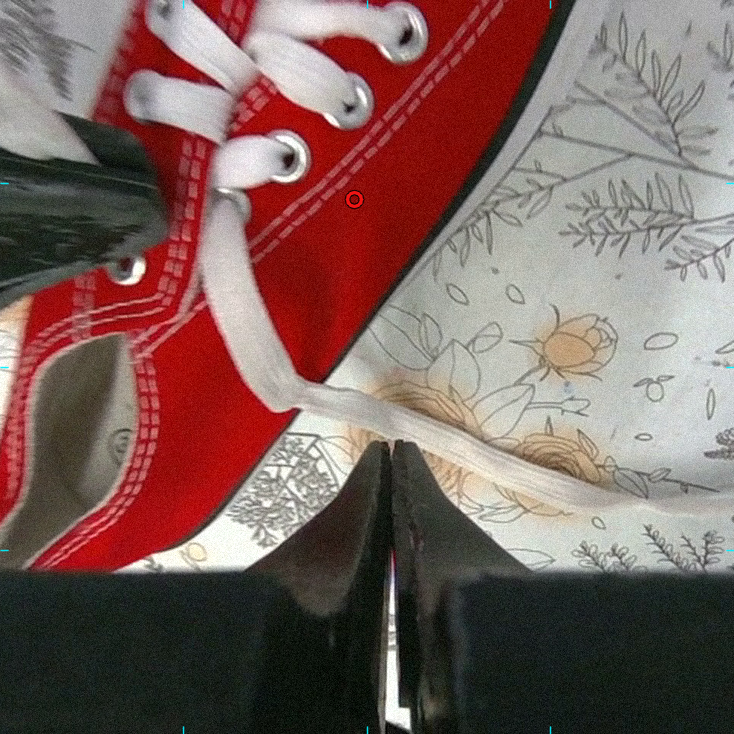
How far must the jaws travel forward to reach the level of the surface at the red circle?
0.035 m.
